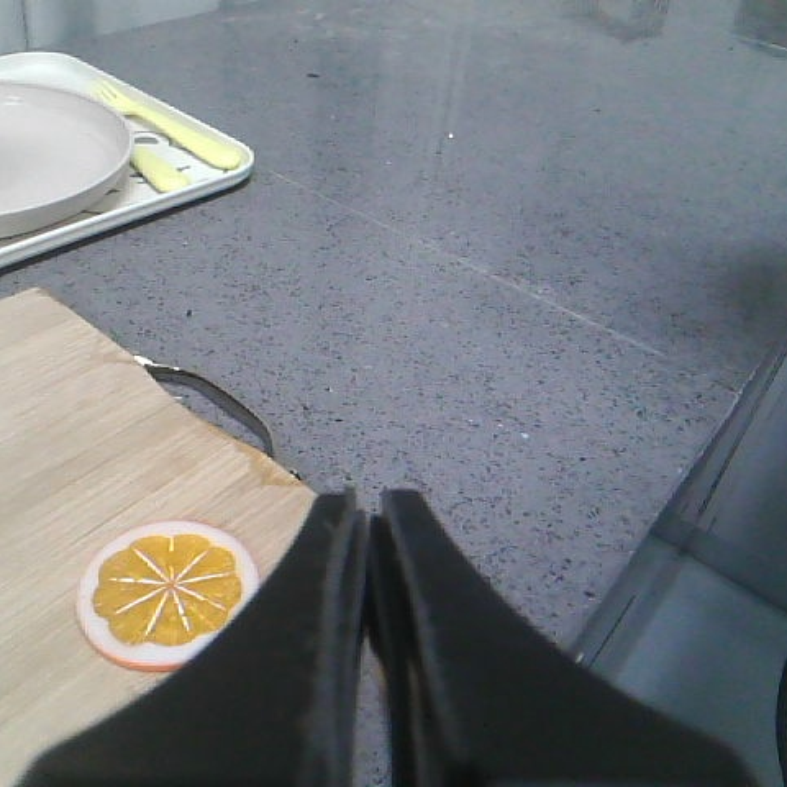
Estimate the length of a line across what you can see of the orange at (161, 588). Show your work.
Real size ~ 5.6 cm
Edges: (100, 650), (220, 530)
Size in the image = sqrt((220 - 100)**2 + (650 - 530)**2) = 170 px
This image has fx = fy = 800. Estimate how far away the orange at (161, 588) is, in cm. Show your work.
Depth = focal length * real size / size in the image = 800 * 5.6 / 170 = 26.4 cm
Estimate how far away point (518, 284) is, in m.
0.48
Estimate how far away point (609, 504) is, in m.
0.35
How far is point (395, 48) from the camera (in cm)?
81.5
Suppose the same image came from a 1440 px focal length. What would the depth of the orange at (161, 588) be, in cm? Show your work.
Depth = focal length * real size / size in the image = 1440 * 5.6 / 170 = 47.4 cm
